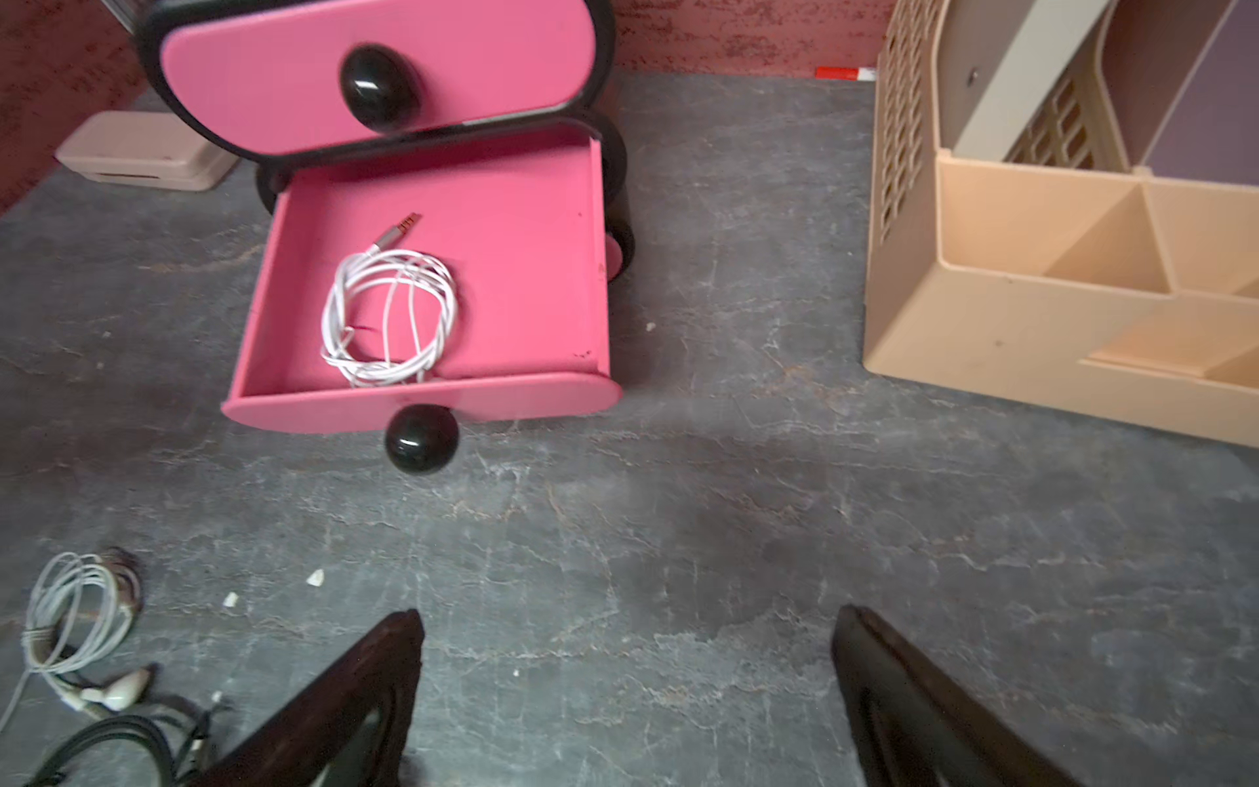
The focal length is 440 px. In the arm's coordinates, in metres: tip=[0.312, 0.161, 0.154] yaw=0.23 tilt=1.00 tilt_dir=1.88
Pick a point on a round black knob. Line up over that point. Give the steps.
Round black knob: at (378, 77)
Spot straight below the gripper: (656, 653)
Error right in the image ≈ -0.094 m
Error up in the image ≈ 0.178 m
Image right, in the arm's axes = (cos(yaw), sin(yaw)) = (cos(0.23), sin(0.23)) = (0.974, 0.228)
Image up, in the arm's axes = (-sin(yaw), cos(yaw)) = (-0.228, 0.974)
Move = error right × image right + error up × image up = -0.094 × (0.974, 0.228) + 0.178 × (-0.228, 0.974) = (-0.132, 0.152) m
Target = tip + move = (0.312, 0.161) + (-0.132, 0.152) = (0.180, 0.313) m
Distance to move = √((-0.132)² + 0.152²) = 0.201 m
Already lined up (within 0.02 m)? 0.201 ≥ 0.02, so no
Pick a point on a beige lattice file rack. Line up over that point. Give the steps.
Beige lattice file rack: at (1064, 288)
Spot straight below the gripper: (656, 653)
Error right in the image ≈ 0.175 m
Error up in the image ≈ 0.118 m
Image right, in the arm's axes = (cos(yaw), sin(yaw)) = (cos(0.23), sin(0.23)) = (0.974, 0.228)
Image up, in the arm's axes = (-sin(yaw), cos(yaw)) = (-0.228, 0.974)
Move = error right × image right + error up × image up = 0.175 × (0.974, 0.228) + 0.118 × (-0.228, 0.974) = (0.144, 0.155) m
Target = tip + move = (0.312, 0.161) + (0.144, 0.155) = (0.456, 0.316) m
Distance to move = √(0.144² + 0.155²) = 0.212 m
Already lined up (within 0.02 m)? 0.212 ≥ 0.02, so no
